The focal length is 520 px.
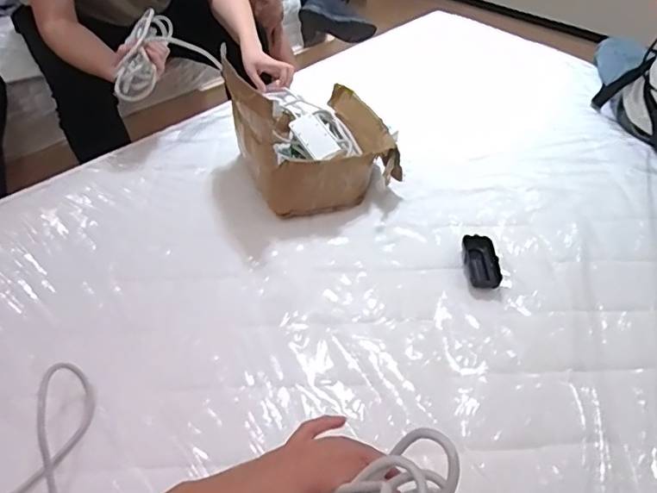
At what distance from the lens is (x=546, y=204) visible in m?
1.017

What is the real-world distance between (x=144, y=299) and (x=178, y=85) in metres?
1.188

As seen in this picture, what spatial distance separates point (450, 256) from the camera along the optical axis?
90.2 centimetres

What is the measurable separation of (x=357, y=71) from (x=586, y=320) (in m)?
0.971

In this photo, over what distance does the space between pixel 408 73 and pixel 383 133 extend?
2.086 feet

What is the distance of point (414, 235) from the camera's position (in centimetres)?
94.2

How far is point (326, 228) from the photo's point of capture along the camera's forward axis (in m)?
0.957

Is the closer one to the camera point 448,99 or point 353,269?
point 353,269

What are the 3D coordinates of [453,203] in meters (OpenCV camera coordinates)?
(0.243, -0.083, 1.011)

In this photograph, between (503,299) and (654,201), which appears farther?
(654,201)

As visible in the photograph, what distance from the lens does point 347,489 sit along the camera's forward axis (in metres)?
0.407

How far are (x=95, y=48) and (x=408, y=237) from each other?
925 mm

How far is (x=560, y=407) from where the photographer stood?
0.697m

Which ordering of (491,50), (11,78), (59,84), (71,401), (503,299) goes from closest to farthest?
(71,401) < (503,299) < (59,84) < (11,78) < (491,50)

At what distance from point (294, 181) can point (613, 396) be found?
0.583 meters

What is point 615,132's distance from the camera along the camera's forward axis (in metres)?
1.248

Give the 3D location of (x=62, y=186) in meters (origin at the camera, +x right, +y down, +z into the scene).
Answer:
(-0.523, -0.118, 1.024)

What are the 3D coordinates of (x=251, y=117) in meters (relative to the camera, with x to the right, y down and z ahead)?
(-0.131, -0.218, 0.883)

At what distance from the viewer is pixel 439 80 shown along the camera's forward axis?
1558mm

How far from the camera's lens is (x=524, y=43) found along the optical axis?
164.8 centimetres

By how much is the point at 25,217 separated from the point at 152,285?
0.323 m

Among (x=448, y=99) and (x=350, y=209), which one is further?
(x=448, y=99)

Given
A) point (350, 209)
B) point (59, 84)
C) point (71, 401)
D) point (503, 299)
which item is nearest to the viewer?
point (71, 401)
